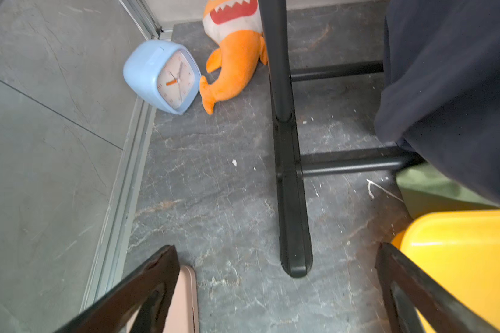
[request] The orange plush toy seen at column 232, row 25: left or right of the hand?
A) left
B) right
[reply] A
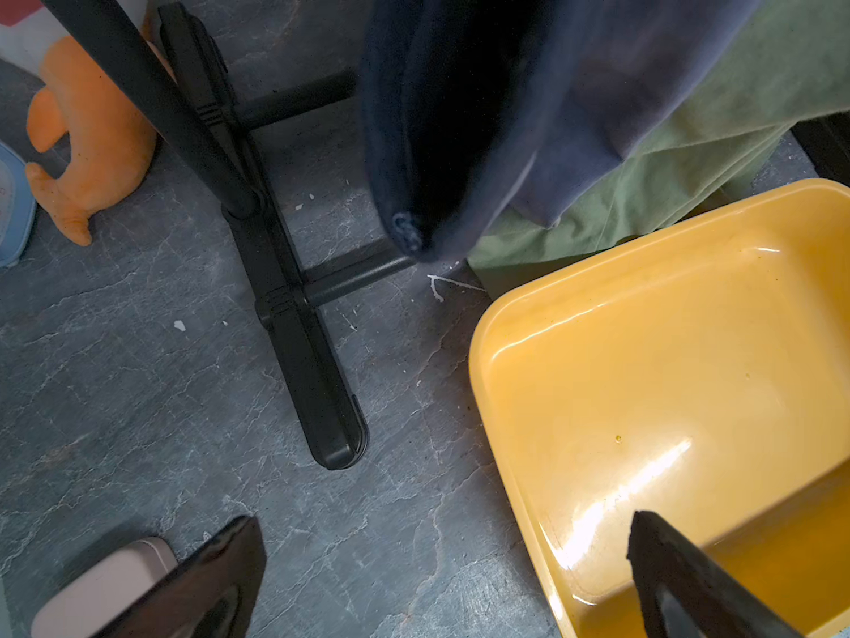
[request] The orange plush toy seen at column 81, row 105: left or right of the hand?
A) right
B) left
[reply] B
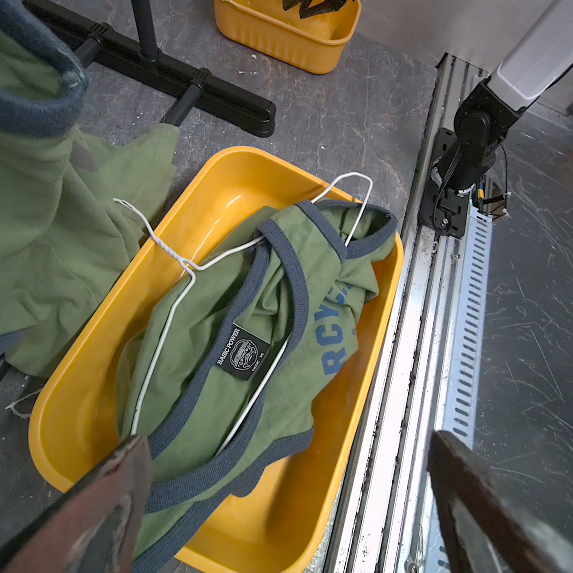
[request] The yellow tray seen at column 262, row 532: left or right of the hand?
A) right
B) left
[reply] B
